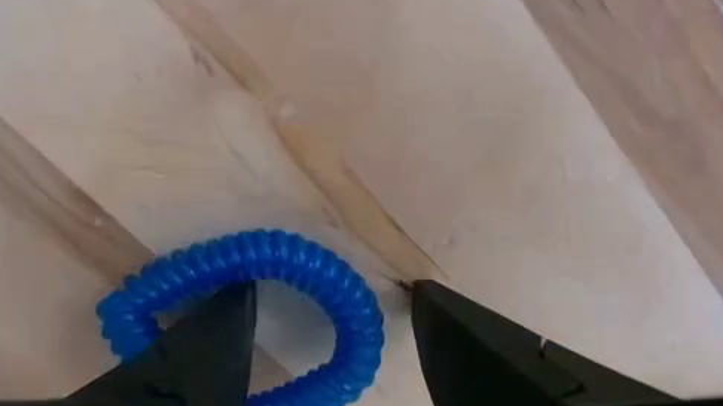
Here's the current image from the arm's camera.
1. How much must you move, and which ways, to put your fingers on the blue coil? (in millimeters)
left 17 mm; up 17 mm; back 15 mm
